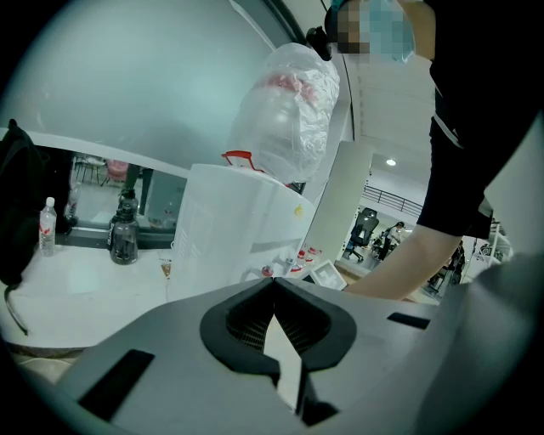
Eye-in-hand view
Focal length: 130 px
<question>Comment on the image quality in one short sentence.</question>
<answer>The picture has strong fisheye distortion with dark corners and a slightly soft, greenish look.</answer>
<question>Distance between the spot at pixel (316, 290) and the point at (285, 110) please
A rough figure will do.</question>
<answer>32 cm</answer>
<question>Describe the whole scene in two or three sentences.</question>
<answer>A wide-angle view looks past a grey surface with a black gripper toward a white container with a clear, plastic-looking bulky object above it. A masked person in dark clothing leans in on the right, and bottles and a black bag stand on a white surface to the left. Behind them is an indoor space with an office chair and a railing.</answer>
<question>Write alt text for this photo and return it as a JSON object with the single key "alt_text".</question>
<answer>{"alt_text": "Fisheye view from a gripper camera showing a white container, bottles on a white surface, and a masked person in dark clothing at the right."}</answer>
